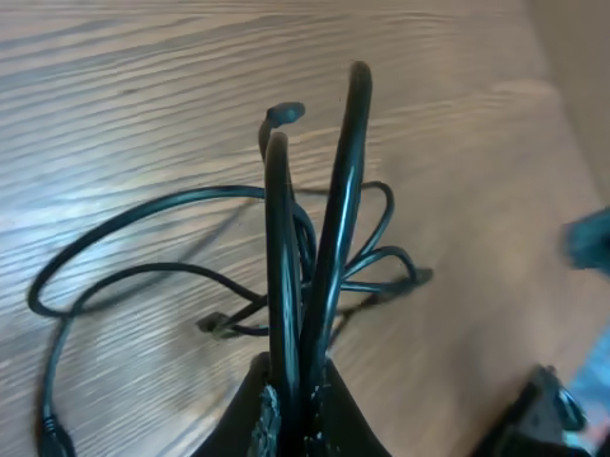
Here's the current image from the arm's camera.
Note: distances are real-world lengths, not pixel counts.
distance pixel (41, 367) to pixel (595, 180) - 88.6 cm
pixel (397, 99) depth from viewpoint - 47.9 cm
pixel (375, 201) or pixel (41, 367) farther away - pixel (375, 201)
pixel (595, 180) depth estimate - 76.4 cm
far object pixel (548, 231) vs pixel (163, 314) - pixel (548, 231)
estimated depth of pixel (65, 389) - 24.0 cm
